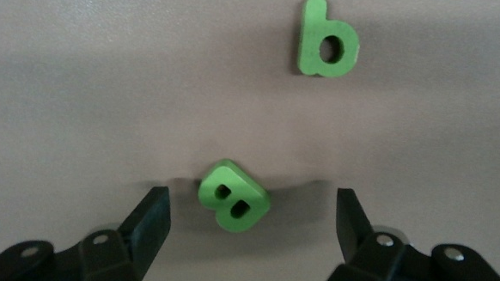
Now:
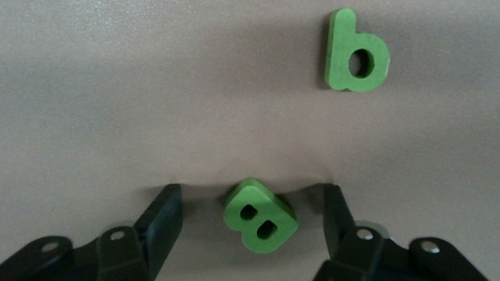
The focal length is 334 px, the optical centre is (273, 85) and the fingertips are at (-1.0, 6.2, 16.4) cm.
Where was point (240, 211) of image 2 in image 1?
[214, 191]
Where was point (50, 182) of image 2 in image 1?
[40, 176]
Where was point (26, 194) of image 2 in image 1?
[16, 185]
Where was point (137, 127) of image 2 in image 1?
[125, 122]
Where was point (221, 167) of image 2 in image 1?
[206, 159]
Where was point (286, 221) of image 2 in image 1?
[259, 201]
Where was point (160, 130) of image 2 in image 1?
[147, 124]
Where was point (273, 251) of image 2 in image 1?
[246, 230]
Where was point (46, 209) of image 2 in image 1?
[36, 200]
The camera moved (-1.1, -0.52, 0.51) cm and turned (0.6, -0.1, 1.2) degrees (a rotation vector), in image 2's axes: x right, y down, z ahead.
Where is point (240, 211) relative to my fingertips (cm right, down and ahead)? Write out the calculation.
In image 1: (214, 191)
Lens distortion: small
Corrected for the turn = (214, 191) rotated by (-0.6, 0.1, -1.2) degrees = (217, 196)
Shift in x = 217 - 240 = -23 px
Pixels from centre = 217 - 273 = -56 px
Depth = (focal length * move right - pixels from centre * move ahead) / shift = (334 * (-1.1) - (-56) * 0.51) / (-23) = (-367.4 - (-28.56)) / (-23) = -338.84 / (-23) = 14.7 cm
Right of the camera = (x - centre x) * depth / focal length = (240 - 273) * 14.7 / 334 = -1.5 cm
Down from the camera = (y - centre y) * depth / focal length = (211 - 85) * 14.7 / 334 = 5.5 cm
From the fingertips = (right, down, depth) - fingertips = (-1.5, 5.5, 14.7) - (-1.0, 6.2, 16.4) = (-0.5, -0.7, -1.7) cm
Between the fingers? yes
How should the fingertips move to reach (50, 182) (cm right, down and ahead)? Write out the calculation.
In image 1: (40, 176)
Lens distortion: small
Corrected for the turn = (40, 176) rotated by (-0.6, 0.1, -1.2) degrees = (42, 185)
Shift in x = 42 - 50 = -8 px, too small to triangulate
Depth ~ 14.9 cm
Right of the camera ~ -10.1 cm
Down from the camera ~ 4.4 cm
From the fingertips = (right, down, depth) - fingertips = (-10.1, 4.4, 14.9) - (-1.0, 6.2, 16.4) = (-9.1, -1.8, -1.5) cm
Between the fingers? no
